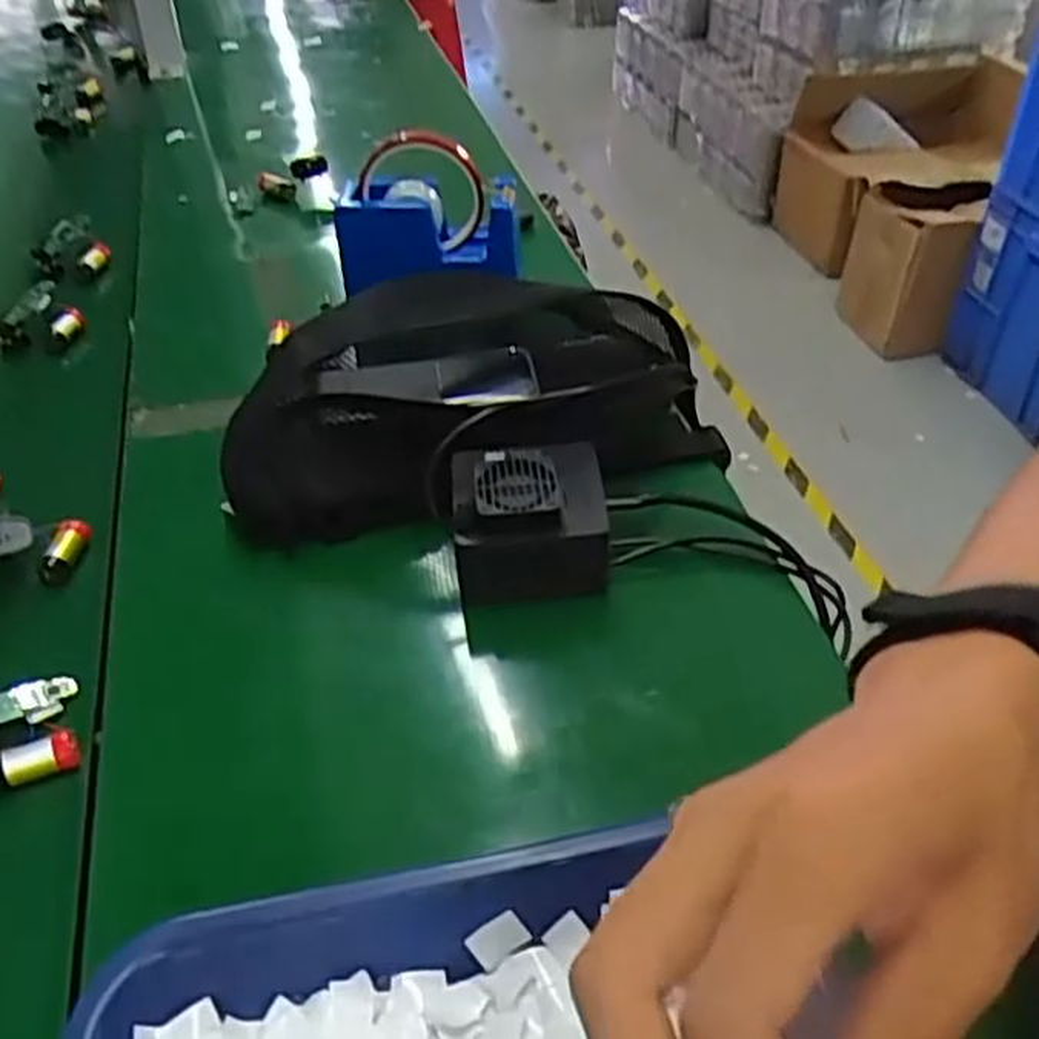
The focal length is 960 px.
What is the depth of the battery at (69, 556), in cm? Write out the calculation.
Opposite edges: (79, 519), (50, 584)
Actual size ≈ 3.9 cm
Apparent size = √((79 − 50)² + (584 − 519)²) = 71 px
Distance from the camera = focal length × actual size ÷ apparent size = 960 × 3.9 ÷ 71 = 52.7 cm
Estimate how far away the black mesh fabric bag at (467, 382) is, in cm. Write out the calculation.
Opposite edges: (223, 437), (689, 349)
Actual size ≈ 27.8 cm
Apparent size = √((689 − 223)² + (437 − 349)²) = 474 px
Distance from the camera = focal length × actual size ÷ apparent size = 960 × 27.8 ÷ 474 = 56.3 cm
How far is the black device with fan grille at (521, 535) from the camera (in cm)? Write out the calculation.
Opposite edges: (530, 448), (530, 602)
Actual size ≈ 7.8 cm
Apparent size = 602 − 448 = 154 px
Distance from the camera = focal length × actual size ÷ apparent size = 960 × 7.8 ÷ 154 = 48.6 cm
